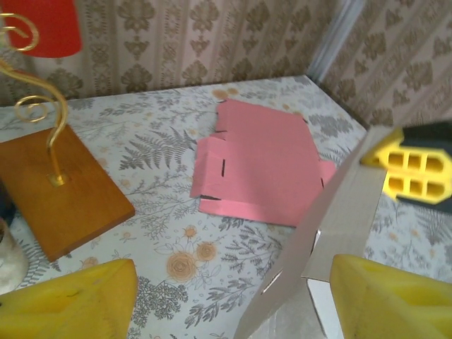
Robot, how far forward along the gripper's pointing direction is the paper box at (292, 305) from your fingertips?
1.3 inches in the pointing direction.
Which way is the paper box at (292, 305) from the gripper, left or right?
Pretty sure it's right.
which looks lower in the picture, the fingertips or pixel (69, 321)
In the picture, pixel (69, 321) appears lower than the fingertips.
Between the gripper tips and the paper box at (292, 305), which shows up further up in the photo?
The gripper tips are further up in the photo.
